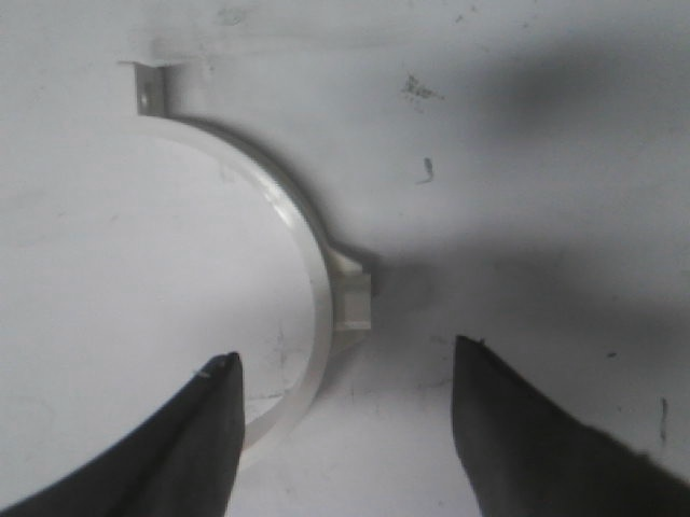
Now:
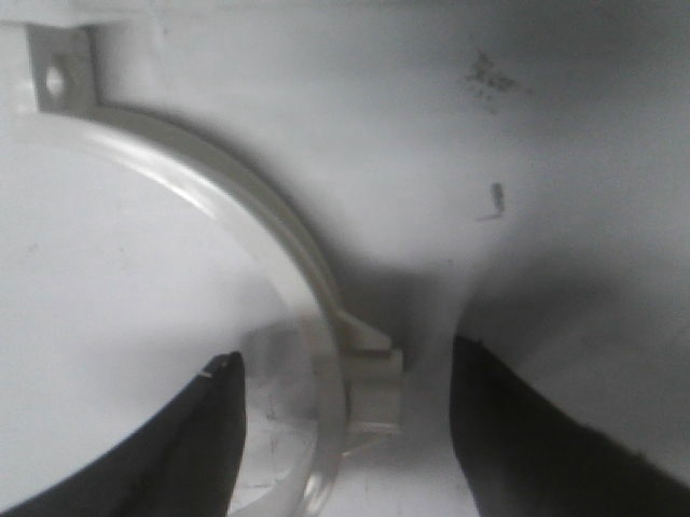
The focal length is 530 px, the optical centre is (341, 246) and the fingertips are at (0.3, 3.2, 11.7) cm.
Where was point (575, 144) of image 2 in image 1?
[475, 132]
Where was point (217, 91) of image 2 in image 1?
[244, 105]
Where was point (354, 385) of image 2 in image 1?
[338, 296]
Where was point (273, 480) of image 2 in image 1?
[282, 391]
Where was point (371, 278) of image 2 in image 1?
[349, 228]
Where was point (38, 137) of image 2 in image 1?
[135, 131]
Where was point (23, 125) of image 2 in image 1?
[127, 123]
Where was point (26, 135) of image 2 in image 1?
[128, 129]
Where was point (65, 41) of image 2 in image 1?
[151, 74]
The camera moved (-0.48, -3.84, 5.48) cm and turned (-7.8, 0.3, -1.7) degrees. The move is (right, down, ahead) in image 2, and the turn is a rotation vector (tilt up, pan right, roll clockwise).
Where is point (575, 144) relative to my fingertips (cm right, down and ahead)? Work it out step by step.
Match in image 1: (475, 132)
Lens distortion: small
Corrected for the turn = (475, 132) rotated by (7.8, -0.3, 1.7) degrees = (482, 58)
Disparity in x = 482 - 575 = -93 px
Pixels from centre = 482 - 341 = 141 px
Depth = (focal length * move right - pixels from centre * move ahead) / disparity = (530 * (-0.48) - 141 * 5.48) / (-93) = (-254.4 - 772.68) / (-93) = -1027.08 / (-93) = 11.0 cm
Right of the camera = (x - centre x) * depth / focal length = (575 - 341) * 11.0 / 530 = 4.9 cm
Down from the camera = (y - centre y) * depth / focal length = (144 - 246) * 11.0 / 530 = -2.1 cm
Offset = (right, down, depth) - fingertips = (4.9, -2.1, 11.0) - (0.3, 3.2, 11.7) = (4.6, -5.3, -0.7) cm
Between the fingers? no
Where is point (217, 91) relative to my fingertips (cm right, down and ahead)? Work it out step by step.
Match in image 1: (244, 105)
Lens distortion: small
Corrected for the turn = (244, 105) rotated by (7.8, -0.3, 1.7) degrees = (242, 21)
Disparity in y = 21 - 91 = -70 px
Pixels from centre = 21 - 246 = -225 px
Depth = (focal length * move down - pixels from centre * move ahead) / disparity = (530 * (-3.84) - (-225) * 5.48) / (-70) = (-2035.2 - (-1233)) / (-70) = -802.2 / (-70) = 11.5 cm
Right of the camera = (x - centre x) * depth / focal length = (217 - 341) * 11.5 / 530 = -2.7 cm
Down from the camera = (y - centre y) * depth / focal length = (91 - 246) * 11.5 / 530 = -3.4 cm
Offset = (right, down, depth) - fingertips = (-2.7, -3.4, 11.5) - (0.3, 3.2, 11.7) = (-3.0, -6.6, -0.2) cm
Between the fingers? no
